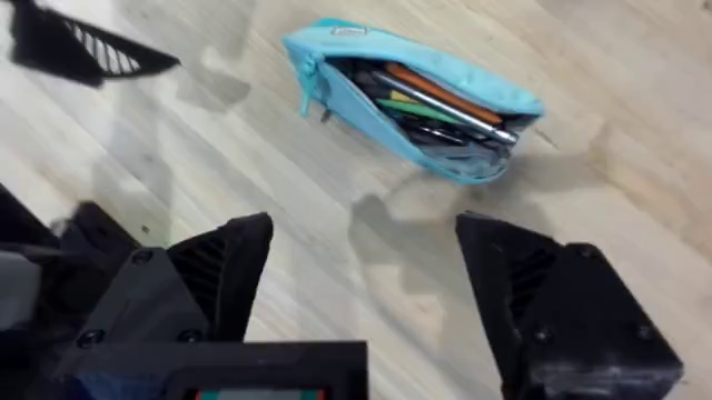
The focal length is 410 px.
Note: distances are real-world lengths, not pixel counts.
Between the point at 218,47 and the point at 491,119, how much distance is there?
0.301 metres

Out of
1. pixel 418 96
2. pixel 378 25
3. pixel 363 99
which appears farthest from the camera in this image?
pixel 378 25

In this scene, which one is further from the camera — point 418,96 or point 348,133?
point 348,133

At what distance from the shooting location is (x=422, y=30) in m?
0.406

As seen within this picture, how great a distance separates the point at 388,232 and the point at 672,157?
0.889ft

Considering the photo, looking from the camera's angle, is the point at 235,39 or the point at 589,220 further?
the point at 235,39

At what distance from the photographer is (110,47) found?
0.299 meters

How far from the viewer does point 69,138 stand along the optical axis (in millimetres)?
492

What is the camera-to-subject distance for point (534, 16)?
0.385 meters

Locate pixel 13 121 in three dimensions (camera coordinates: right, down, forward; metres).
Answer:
(-0.431, -0.090, 0.505)

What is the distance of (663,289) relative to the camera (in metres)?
0.377

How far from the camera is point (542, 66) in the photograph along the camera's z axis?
0.387m

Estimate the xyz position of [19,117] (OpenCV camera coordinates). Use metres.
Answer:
(-0.423, -0.095, 0.503)

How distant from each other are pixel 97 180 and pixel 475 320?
0.463m

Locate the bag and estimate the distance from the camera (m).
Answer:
[412, 99], 0.374 m

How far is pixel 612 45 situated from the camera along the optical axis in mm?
374

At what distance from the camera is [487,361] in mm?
413

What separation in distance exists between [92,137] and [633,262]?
1.970 ft
